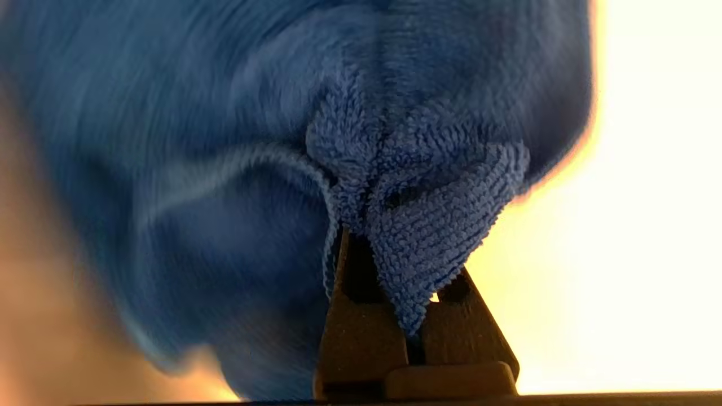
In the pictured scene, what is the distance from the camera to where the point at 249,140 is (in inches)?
4.65
